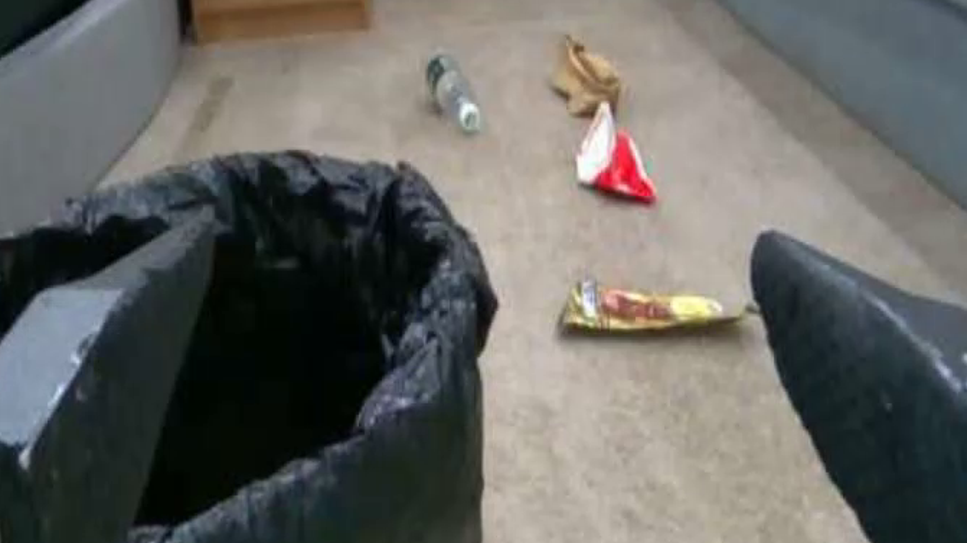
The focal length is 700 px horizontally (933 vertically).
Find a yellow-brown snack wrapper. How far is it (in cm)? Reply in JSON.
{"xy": [643, 307], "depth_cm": 77.6}
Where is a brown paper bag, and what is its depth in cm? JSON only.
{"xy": [585, 75], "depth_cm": 120.0}
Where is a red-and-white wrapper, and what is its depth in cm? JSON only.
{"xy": [613, 162], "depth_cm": 101.2}
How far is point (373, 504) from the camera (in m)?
0.247
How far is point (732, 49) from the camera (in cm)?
139.5
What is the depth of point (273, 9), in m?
1.597
